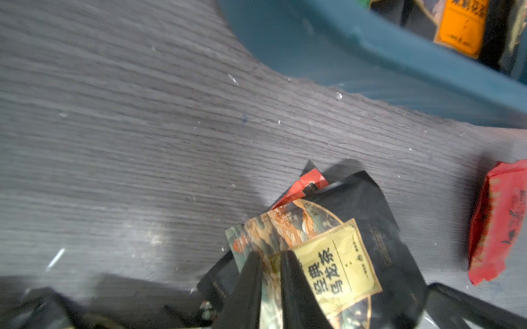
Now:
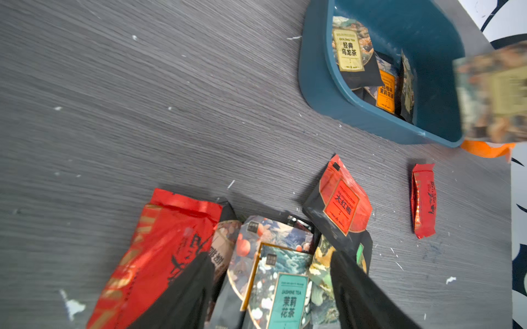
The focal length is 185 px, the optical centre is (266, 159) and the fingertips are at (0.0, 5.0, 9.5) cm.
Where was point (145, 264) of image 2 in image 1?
out of view
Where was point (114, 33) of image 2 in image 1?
out of view
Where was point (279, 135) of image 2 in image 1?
[176, 134]
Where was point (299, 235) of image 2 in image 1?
out of view
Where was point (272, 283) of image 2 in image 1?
out of view
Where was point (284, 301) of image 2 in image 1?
out of view
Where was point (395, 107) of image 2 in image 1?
[484, 41]
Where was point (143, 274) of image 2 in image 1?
out of view
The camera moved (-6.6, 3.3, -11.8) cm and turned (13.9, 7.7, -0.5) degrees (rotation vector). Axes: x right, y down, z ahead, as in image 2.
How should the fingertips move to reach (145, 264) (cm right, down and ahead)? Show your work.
In image 1: out of view, so can't triangulate
Estimated depth ~ 11.5 cm
Right of the camera ~ -7.6 cm
Down from the camera ~ 6.1 cm
Offset = (right, down, depth) - fingertips = (-7.6, 6.1, 11.5) - (0.0, 5.0, 9.5) = (-7.6, 1.1, 2.0) cm
Between the fingers? no
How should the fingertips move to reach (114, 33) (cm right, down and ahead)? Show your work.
In image 1: out of view, so can't triangulate
Estimated depth ~ 14.3 cm
Right of the camera ~ -11.9 cm
Down from the camera ~ -9.2 cm
Offset = (right, down, depth) - fingertips = (-11.9, -9.2, 14.3) - (0.0, 5.0, 9.5) = (-11.9, -14.2, 4.8) cm
Between the fingers? no
